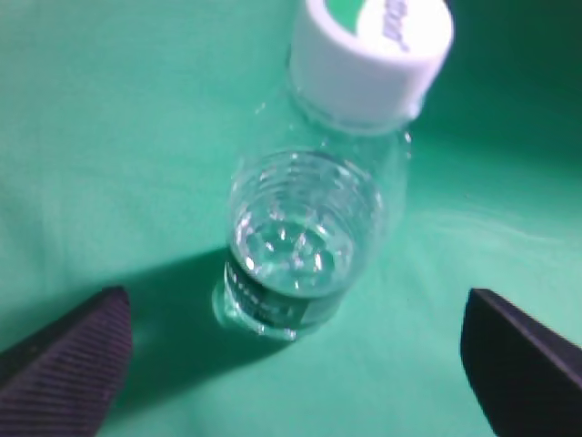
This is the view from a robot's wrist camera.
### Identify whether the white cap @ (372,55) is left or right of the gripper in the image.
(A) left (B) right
(B) right

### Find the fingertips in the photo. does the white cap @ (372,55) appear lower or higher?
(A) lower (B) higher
(B) higher

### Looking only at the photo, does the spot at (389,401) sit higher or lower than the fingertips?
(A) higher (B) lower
(B) lower

